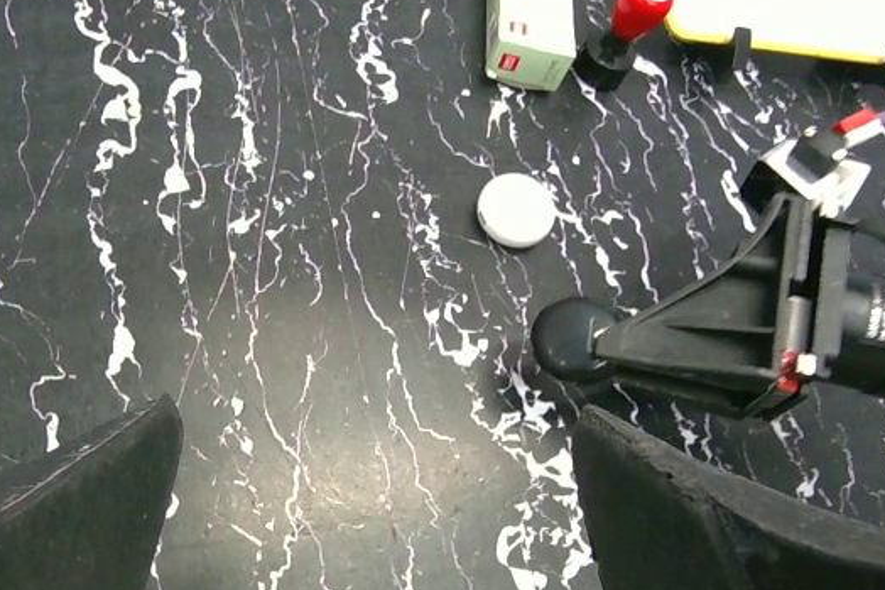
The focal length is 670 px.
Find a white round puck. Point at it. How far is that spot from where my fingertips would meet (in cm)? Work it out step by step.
Where the fingertips would meet: pixel (373, 415), depth: about 14.9 cm
White round puck: pixel (515, 207), depth: about 41.6 cm
Forward = object depth - fingertip depth = 41.6 - 14.9 = 26.7 cm
Right of the fingertips: about 8.6 cm
Down from the fingertips: about -9.6 cm
Total distance = sqrt(forward^2 + right^2 + down^2) = sqrt(26.7^2 + 8.6^2 + (-9.6)^2) = 29.6 cm
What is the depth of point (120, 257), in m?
0.369
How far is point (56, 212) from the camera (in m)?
0.371
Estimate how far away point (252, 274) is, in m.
0.380
